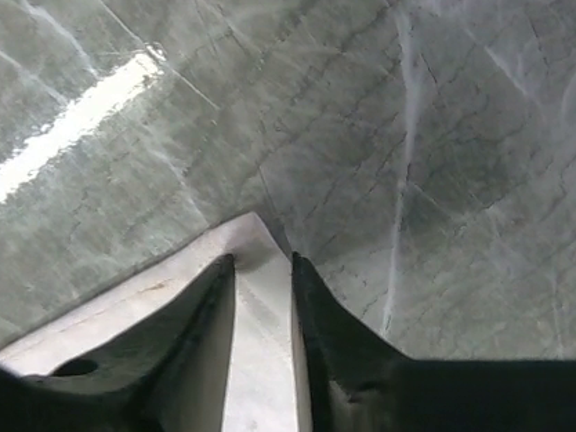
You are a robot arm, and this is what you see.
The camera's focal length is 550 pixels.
Prompt: Point (x=252, y=421) and point (x=449, y=250): which is further from the camera?
Response: point (x=252, y=421)

Prompt: Estimate, in the real 3D scene, the distance from point (x=252, y=421) to point (x=54, y=287). Use centimeters.
Response: 7.8 cm

Prompt: How far does the camera sit from point (x=471, y=268), in centimeters?
Response: 15.5 cm

Prompt: Need to know if point (x=115, y=351) is further from the camera than point (x=391, y=331). Reply YES or NO.
Response: NO

